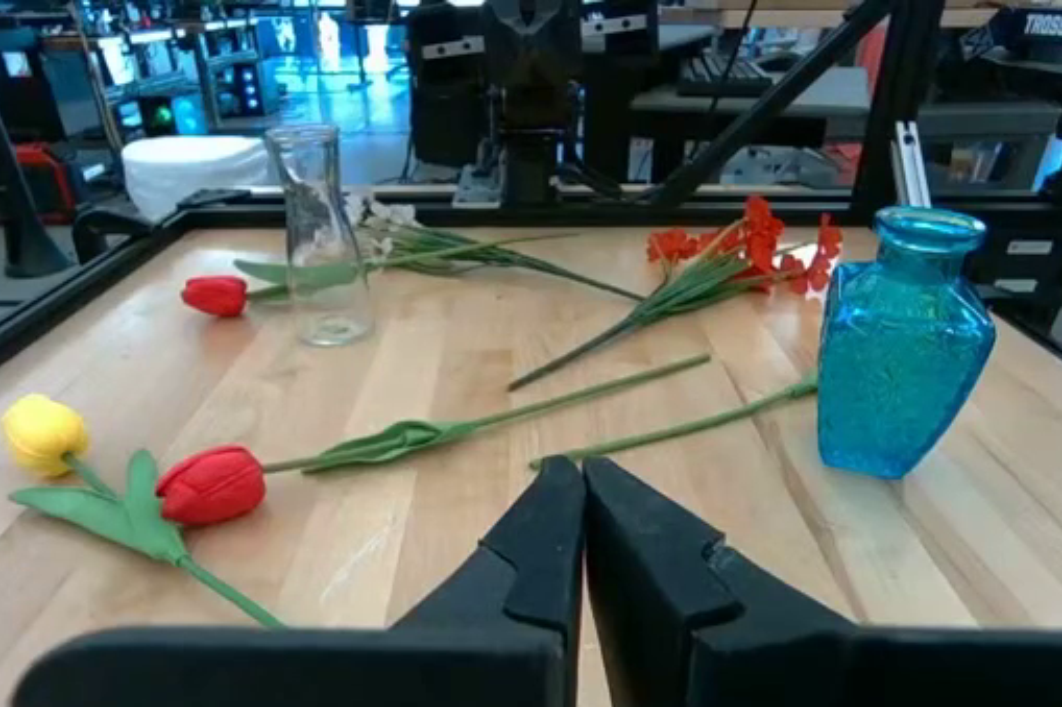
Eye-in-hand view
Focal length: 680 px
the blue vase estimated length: 13.5 centimeters
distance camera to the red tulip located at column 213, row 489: 31.1 centimeters
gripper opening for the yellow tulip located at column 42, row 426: 4.4 centimeters
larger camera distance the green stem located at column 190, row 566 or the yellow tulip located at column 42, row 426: The yellow tulip
